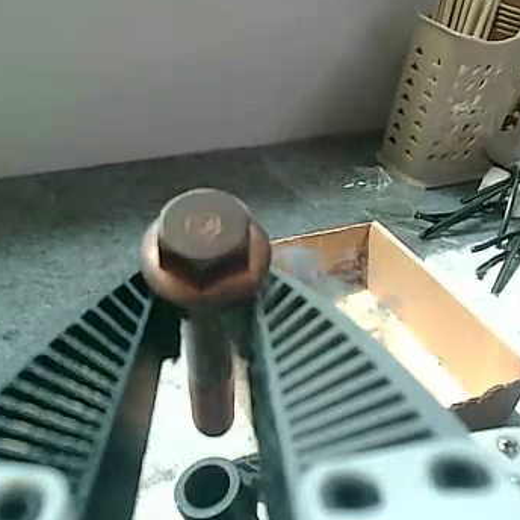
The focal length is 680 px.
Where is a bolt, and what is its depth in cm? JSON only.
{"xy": [206, 222], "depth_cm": 11.6}
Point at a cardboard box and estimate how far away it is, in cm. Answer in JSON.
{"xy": [357, 263], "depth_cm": 51.9}
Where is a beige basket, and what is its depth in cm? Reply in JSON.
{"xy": [467, 86], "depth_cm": 61.9}
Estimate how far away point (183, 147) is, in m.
0.651
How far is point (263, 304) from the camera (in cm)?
10.7
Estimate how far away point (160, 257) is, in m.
0.117
